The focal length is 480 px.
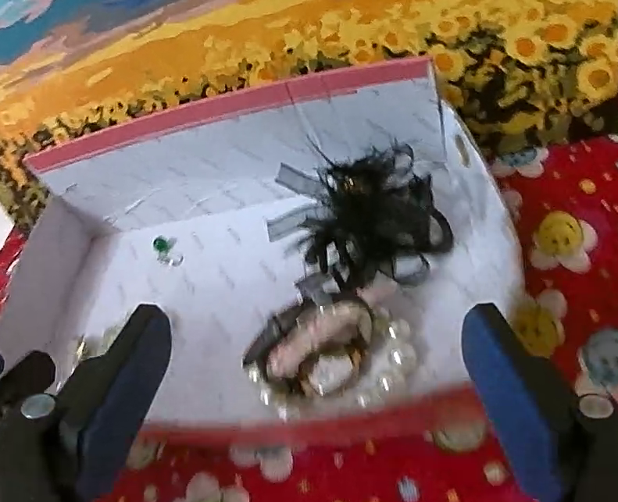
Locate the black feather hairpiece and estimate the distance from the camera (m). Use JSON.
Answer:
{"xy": [376, 222], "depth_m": 0.231}

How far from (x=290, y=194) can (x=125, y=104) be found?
122mm

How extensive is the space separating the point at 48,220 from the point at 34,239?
20 mm

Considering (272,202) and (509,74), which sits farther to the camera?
(272,202)

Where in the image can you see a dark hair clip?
(305, 332)

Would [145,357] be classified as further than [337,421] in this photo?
No

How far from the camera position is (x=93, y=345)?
0.916 ft

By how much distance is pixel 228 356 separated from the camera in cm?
24.7

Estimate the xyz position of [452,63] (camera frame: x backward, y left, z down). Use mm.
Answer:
(-242, -80, -102)

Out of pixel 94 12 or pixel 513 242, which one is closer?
pixel 513 242

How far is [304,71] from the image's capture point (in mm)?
255

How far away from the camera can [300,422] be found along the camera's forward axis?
167 mm

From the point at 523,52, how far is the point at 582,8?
0.044 metres

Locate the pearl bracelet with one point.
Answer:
(391, 371)

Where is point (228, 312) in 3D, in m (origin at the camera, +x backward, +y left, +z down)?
(-0.266, 0.045, 0.035)

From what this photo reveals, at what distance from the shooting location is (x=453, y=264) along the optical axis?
239 mm

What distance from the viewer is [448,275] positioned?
9.31 inches

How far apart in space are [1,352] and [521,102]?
0.348 metres

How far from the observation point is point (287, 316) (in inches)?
7.06

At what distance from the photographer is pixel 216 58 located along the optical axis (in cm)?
25.4
